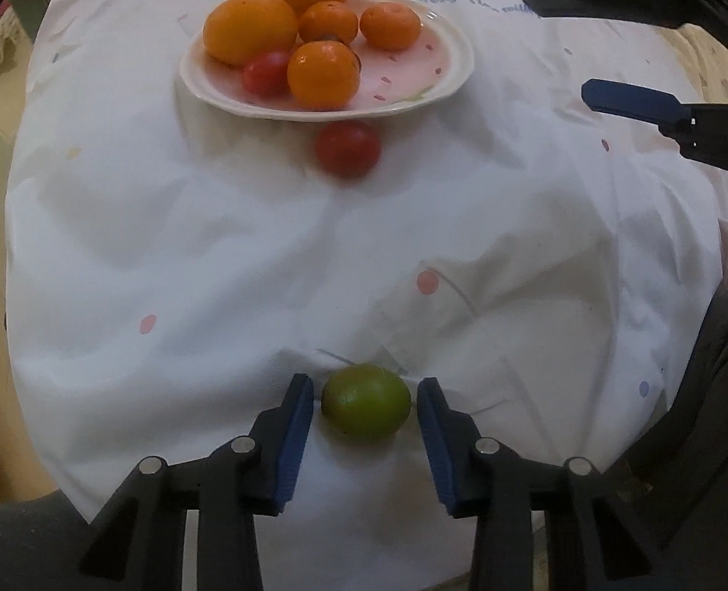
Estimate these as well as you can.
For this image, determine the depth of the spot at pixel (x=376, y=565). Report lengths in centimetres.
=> About 10.7 cm.
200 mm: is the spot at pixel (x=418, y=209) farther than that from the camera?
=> No.
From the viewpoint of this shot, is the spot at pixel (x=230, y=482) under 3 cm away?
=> No.
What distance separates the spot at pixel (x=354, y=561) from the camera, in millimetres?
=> About 106 mm.
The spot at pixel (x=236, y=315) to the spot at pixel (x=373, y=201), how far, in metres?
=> About 0.085 m.
